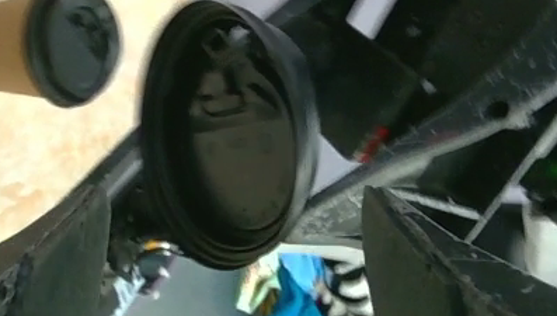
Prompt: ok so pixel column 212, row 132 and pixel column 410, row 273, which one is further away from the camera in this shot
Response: Pixel column 212, row 132.

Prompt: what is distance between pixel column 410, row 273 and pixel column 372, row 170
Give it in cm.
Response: 9.3 centimetres.

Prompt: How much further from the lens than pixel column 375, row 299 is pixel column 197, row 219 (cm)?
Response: 8.2 centimetres.

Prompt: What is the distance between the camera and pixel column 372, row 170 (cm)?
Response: 19.9 centimetres.

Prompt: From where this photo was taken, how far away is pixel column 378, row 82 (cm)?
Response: 26.5 centimetres.

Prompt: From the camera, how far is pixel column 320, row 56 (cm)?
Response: 27.4 centimetres.

